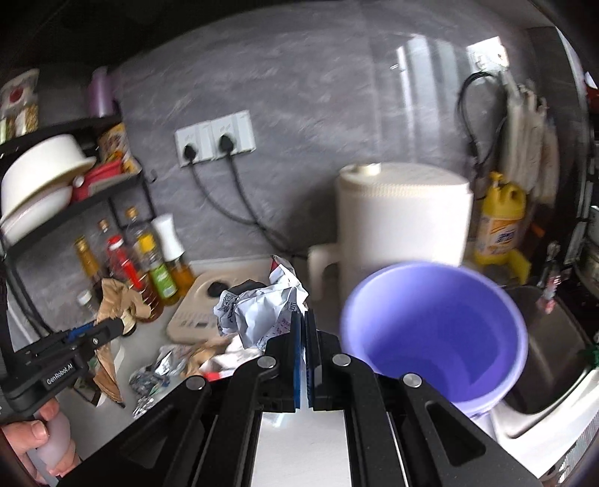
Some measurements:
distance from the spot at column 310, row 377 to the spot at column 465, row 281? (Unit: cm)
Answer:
~25.2 centimetres
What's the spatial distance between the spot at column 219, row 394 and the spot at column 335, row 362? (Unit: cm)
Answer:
~4.3 centimetres
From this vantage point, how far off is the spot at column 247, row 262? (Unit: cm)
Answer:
~56.0 centimetres
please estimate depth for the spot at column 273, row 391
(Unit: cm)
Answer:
~6.8 centimetres
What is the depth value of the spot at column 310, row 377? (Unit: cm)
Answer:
~7.5 centimetres
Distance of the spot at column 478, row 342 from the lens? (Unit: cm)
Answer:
~20.8 centimetres
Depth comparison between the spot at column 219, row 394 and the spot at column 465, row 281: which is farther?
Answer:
the spot at column 465, row 281
